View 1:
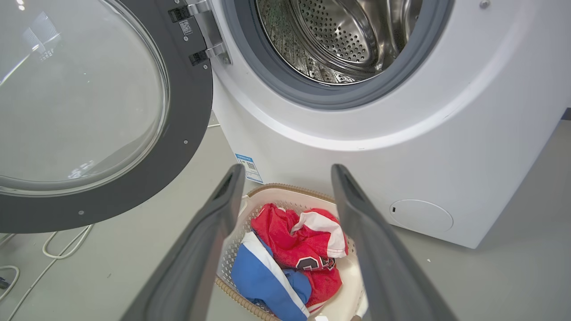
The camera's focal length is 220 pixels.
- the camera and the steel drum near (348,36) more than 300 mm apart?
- yep
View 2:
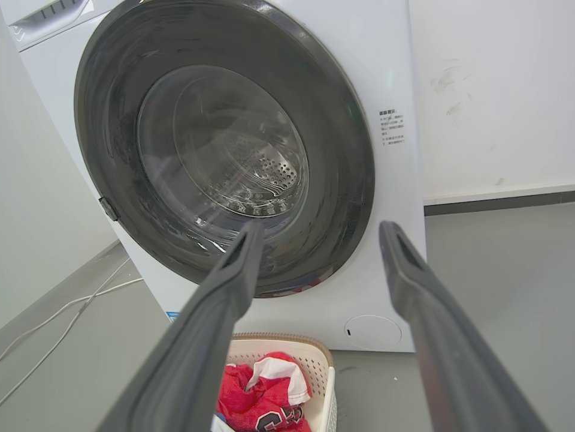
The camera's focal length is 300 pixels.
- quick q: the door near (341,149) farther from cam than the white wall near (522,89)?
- nope
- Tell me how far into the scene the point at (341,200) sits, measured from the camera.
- 416 mm
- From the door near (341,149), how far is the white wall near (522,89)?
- 807 mm
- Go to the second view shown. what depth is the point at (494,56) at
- 777 mm
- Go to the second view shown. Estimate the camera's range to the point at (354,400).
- 581 mm
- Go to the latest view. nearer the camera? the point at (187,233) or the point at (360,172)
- the point at (360,172)
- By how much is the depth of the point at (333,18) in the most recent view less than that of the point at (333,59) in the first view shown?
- 373 mm
